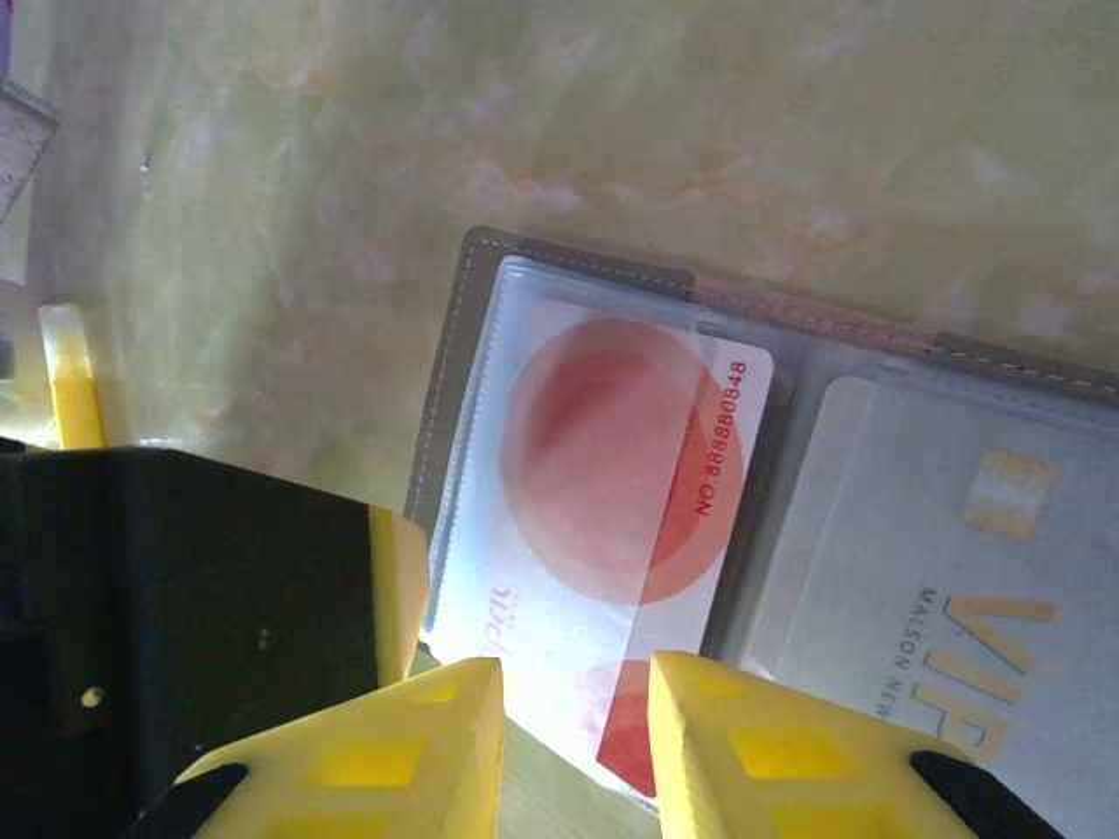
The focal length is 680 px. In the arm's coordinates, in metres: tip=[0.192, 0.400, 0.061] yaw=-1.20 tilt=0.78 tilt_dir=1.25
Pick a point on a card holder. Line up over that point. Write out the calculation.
Card holder: at (979, 374)
Going straight down, the gripper lands at: (699, 627)
Offset right in the image ≈ 0.045 m
Offset up in the image ≈ 0.041 m
Image right, in the arm's axes = (cos(yaw), sin(yaw)) = (cos(-1.20), sin(-1.20)) = (0.362, -0.932)
Image up, in the arm's axes = (-sin(yaw), cos(yaw)) = (0.932, 0.362)
Move = offset right · image right + offset up · image up = 0.045 · (0.362, -0.932) + 0.041 · (0.932, 0.362) = (0.055, -0.027) m
Goal = tip + move = (0.192, 0.400) + (0.055, -0.027) = (0.247, 0.373) m
Length of the move = √(0.055² + (-0.027)²) = 0.061 m
Lined up already (within 0.02 m)? 0.061 ≥ 0.02, so no
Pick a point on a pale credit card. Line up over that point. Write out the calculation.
Pale credit card: at (612, 455)
Going straight down, the gripper lands at: (699, 627)
Offset right in the image ≈ -0.016 m
Offset up in the image ≈ 0.031 m
Image right, in the arm's axes = (cos(yaw), sin(yaw)) = (cos(-1.20), sin(-1.20)) = (0.362, -0.932)
Image up, in the arm's axes = (-sin(yaw), cos(yaw)) = (0.932, 0.362)
Move = offset right · image right + offset up · image up = -0.016 · (0.362, -0.932) + 0.031 · (0.932, 0.362) = (0.023, 0.026) m
Goal = tip + move = (0.192, 0.400) + (0.023, 0.026) = (0.215, 0.426) m
Length of the move = √(0.023² + 0.026²) = 0.035 m
Lined up already (within 0.02 m)? 0.035 ≥ 0.02, so no
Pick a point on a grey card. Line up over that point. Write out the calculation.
Grey card: at (945, 596)
Going straight down, the gripper lands at: (699, 627)
Offset right in the image ≈ 0.039 m
Offset up in the image ≈ 0.009 m
Image right, in the arm's axes = (cos(yaw), sin(yaw)) = (cos(-1.20), sin(-1.20)) = (0.362, -0.932)
Image up, in the arm's axes = (-sin(yaw), cos(yaw)) = (0.932, 0.362)
Move = offset right · image right + offset up · image up = 0.039 · (0.362, -0.932) + 0.009 · (0.932, 0.362) = (0.023, -0.033) m
Goal = tip + move = (0.192, 0.400) + (0.023, -0.033) = (0.215, 0.367) m
Length of the move = √(0.023² + (-0.033)²) = 0.040 m
Lined up already (within 0.02 m)? 0.040 ≥ 0.02, so no
